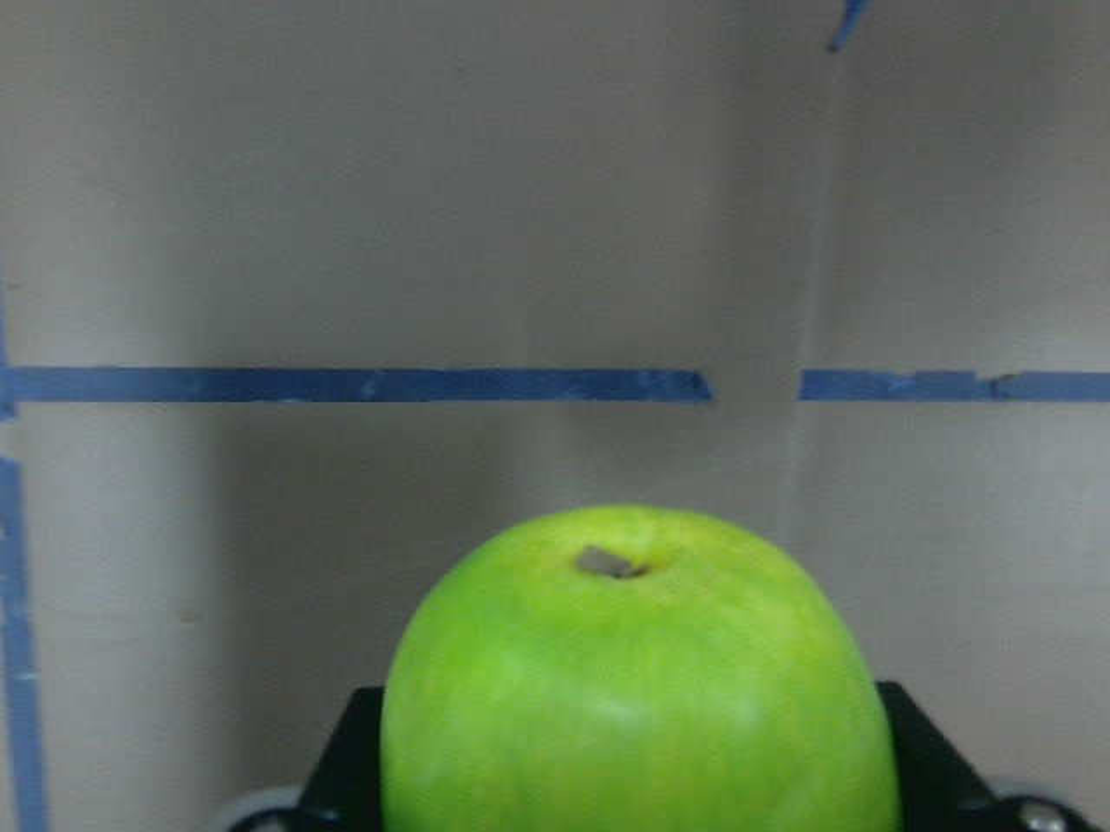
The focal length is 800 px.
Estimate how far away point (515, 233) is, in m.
0.232
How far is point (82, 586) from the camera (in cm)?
23.9
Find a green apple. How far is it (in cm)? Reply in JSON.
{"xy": [621, 668], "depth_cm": 12.5}
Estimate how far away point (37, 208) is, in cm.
21.6
